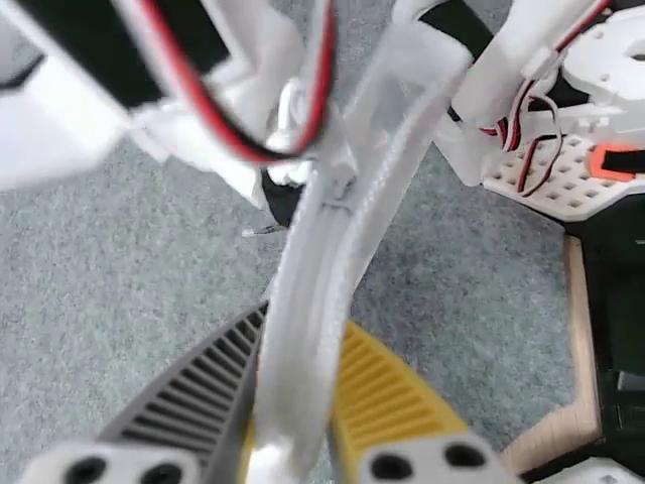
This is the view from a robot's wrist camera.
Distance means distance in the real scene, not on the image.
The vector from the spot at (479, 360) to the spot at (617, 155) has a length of 10 cm.
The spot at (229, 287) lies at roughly 30 cm from the camera.
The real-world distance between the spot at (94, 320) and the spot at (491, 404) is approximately 28 cm.
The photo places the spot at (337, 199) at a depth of 11 cm.
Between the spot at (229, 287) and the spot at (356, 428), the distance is 22 cm.
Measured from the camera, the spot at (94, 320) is 34 cm away.
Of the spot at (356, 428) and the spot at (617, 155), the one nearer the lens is the spot at (356, 428).
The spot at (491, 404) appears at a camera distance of 20 cm.
